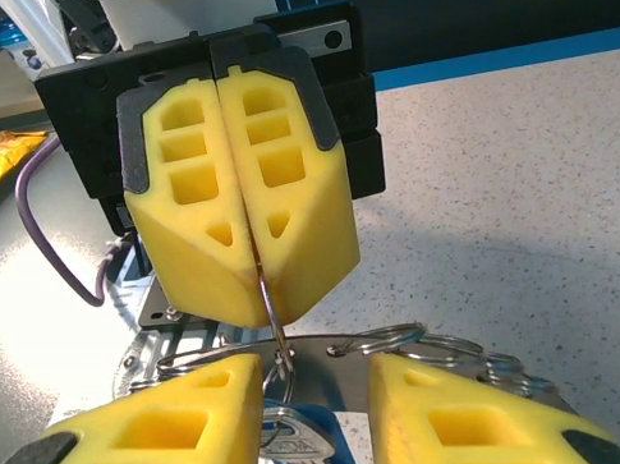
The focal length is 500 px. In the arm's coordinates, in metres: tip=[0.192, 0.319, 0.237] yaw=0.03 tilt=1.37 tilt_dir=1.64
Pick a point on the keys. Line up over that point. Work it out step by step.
Keys: pixel (298, 442)
Going straight down, the gripper lands at: (344, 456)
Gap right in the image ≈ -0.011 m
Gap up in the image ≈ 0.003 m
Image right, in the arm's axes = (cos(yaw), sin(yaw)) = (cos(0.03), sin(0.03)) = (1.000, 0.030)
Image up, in the arm's axes = (-sin(yaw), cos(yaw)) = (-0.030, 1.000)
Move = gap right · image right + gap up · image up = -0.011 · (1.000, 0.030) + 0.003 · (-0.030, 1.000) = (-0.011, 0.003) m
Goal = tip + move = (0.192, 0.319) + (-0.011, 0.003) = (0.181, 0.322) m
Distance to move = √((-0.011)² + 0.003²) = 0.011 m
Lined up to begin with (within 0.02 m)? 0.011 < 0.02, so yes
